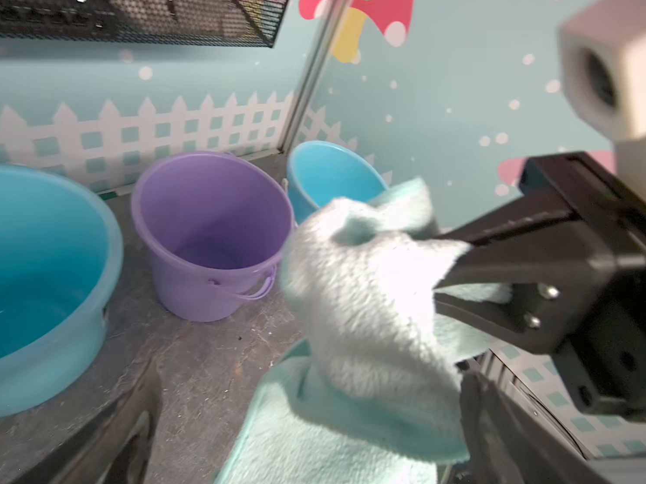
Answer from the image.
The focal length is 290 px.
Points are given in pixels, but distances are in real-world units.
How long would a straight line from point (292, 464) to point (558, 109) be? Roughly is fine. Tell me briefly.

Roughly 626 millimetres.

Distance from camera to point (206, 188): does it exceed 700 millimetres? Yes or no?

no

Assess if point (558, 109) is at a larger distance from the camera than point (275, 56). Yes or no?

no

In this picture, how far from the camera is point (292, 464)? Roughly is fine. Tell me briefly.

Looks like 137 millimetres.

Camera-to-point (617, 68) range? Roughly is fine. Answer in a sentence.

Its depth is about 83 millimetres.

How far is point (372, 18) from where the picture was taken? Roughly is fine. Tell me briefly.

Approximately 618 millimetres.

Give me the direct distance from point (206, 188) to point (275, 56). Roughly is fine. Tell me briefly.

Somewhere around 354 millimetres.

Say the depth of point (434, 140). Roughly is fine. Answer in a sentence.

It's 636 millimetres away.

